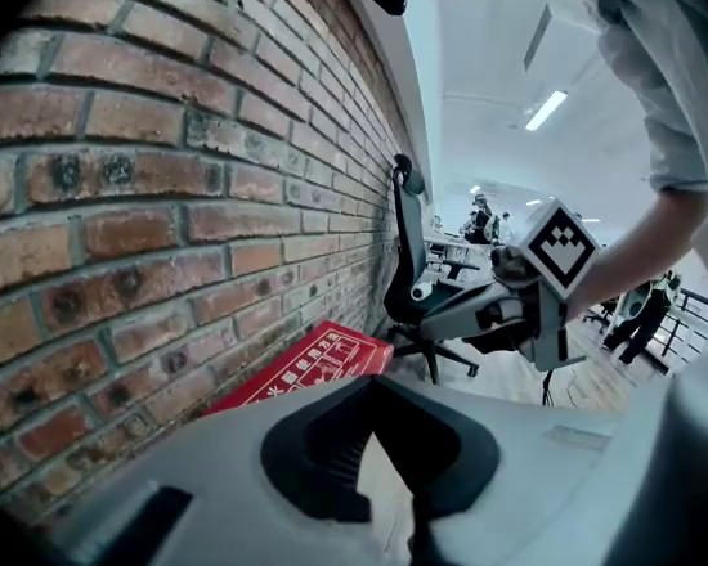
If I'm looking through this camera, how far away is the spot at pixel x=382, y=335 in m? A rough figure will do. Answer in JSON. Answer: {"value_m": 1.44}
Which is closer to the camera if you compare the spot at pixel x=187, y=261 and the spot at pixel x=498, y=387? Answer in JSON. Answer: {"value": "spot at pixel x=187, y=261"}
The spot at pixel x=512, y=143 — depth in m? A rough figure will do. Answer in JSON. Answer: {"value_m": 2.38}
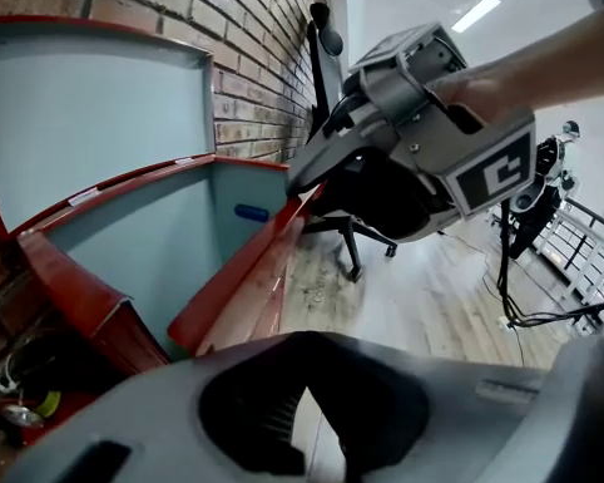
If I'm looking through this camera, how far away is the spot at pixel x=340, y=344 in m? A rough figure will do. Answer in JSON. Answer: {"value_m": 0.09}
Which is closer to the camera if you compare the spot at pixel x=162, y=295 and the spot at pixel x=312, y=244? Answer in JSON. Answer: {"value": "spot at pixel x=162, y=295"}
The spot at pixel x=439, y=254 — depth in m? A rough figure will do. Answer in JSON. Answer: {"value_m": 1.23}
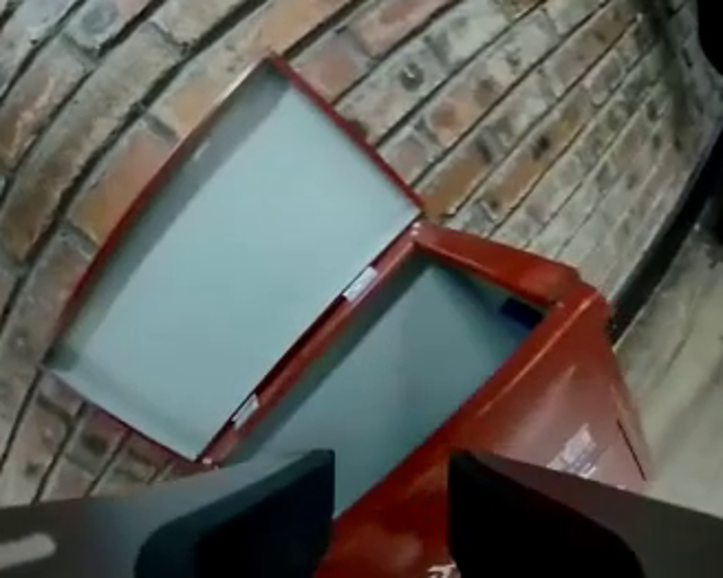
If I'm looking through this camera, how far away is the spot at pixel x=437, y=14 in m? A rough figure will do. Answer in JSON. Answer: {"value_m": 0.29}
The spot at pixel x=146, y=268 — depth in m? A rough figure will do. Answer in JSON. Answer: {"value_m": 0.29}
